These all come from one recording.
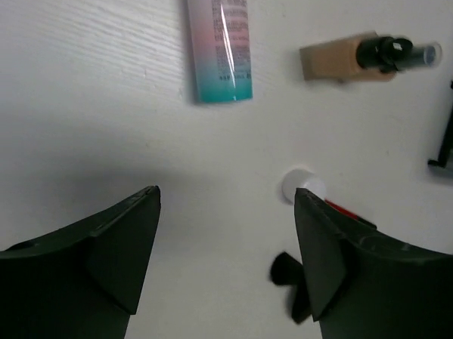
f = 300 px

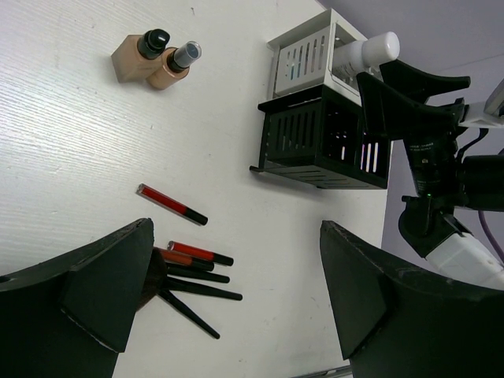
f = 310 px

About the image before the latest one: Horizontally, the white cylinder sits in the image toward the right.
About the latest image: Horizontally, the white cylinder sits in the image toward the right.
